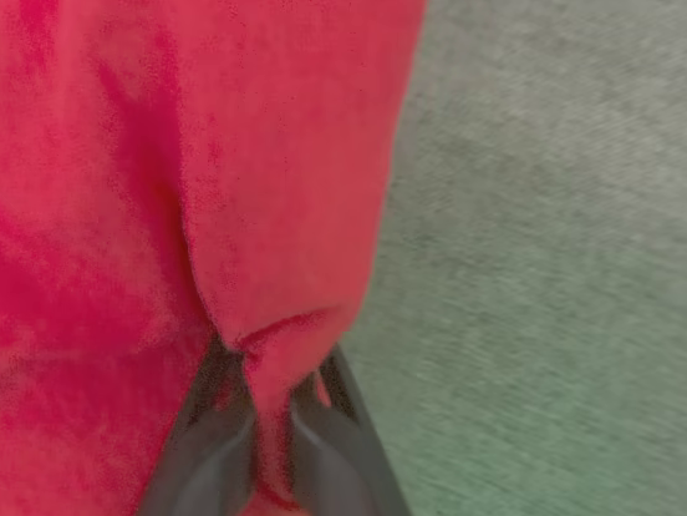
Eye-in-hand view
The camera sees the surface at x=524, y=419 at a depth of thirteen centimetres.
The surface at x=568, y=202 lies at roughly twelve centimetres from the camera.
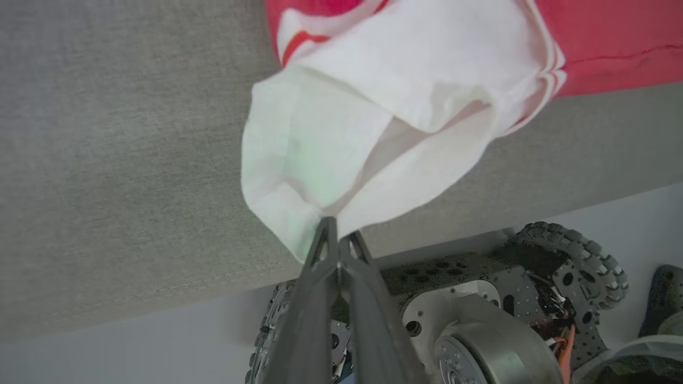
The camera sees the surface at x=184, y=153 at a depth of fourteen centimetres.
The surface at x=606, y=172 lies at roughly nineteen centimetres from the camera.
